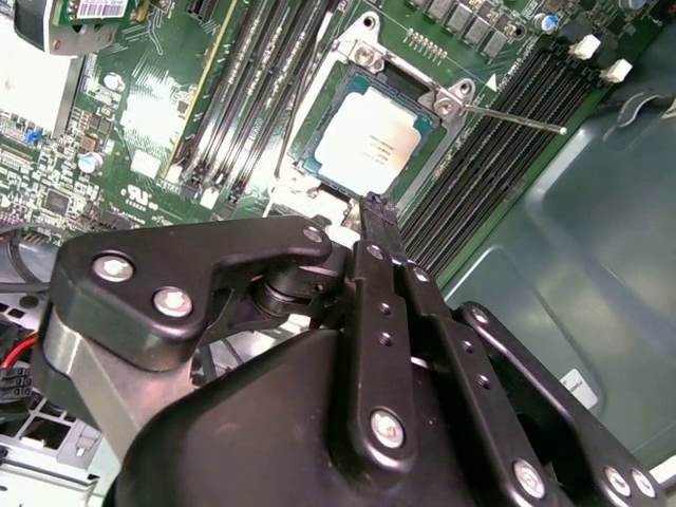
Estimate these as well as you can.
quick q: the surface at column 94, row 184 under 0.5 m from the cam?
Yes
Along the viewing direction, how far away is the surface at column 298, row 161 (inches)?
8.5 in
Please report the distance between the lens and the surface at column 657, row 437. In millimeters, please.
122 mm
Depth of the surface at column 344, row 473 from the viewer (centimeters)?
6.0 cm
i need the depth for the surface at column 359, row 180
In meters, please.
0.217 m
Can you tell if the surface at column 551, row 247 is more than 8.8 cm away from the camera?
Yes
